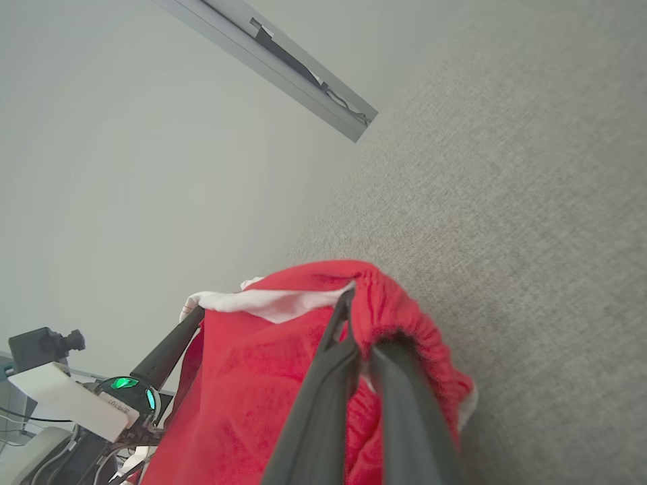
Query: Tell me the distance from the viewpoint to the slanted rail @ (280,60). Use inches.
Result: Estimated at 21.7 inches.
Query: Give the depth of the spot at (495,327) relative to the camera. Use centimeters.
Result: It's 9.3 centimeters away.
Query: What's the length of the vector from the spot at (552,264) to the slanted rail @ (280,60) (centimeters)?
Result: My estimate is 56.4 centimeters.
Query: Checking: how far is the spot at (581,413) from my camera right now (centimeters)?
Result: Maybe 6.5 centimeters.
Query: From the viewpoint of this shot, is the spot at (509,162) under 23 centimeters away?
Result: Yes.
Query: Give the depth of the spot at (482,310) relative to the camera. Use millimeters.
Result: It's 99 millimeters away.
